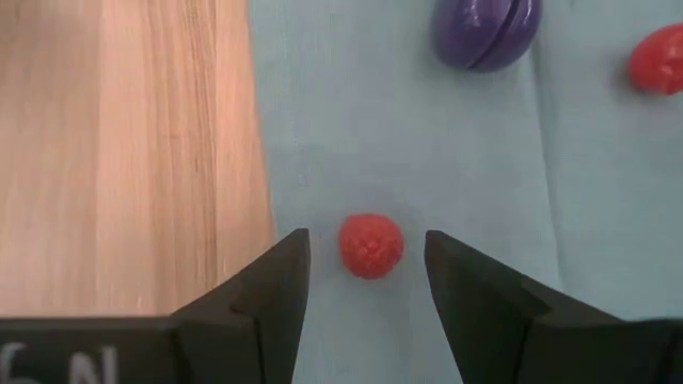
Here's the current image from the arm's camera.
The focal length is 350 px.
Of the small red raspberry and the purple eggplant, which one is farther from the gripper's fingertips? Answer: The purple eggplant
Would a straight approach by the gripper come within 0.56 inches of the teal cloth at (427, 160)? Answer: No
If the gripper travels 2.5 inches the way it's pointing, do its fingertips pass the point level with the teal cloth at (427, 160)? Answer: Yes
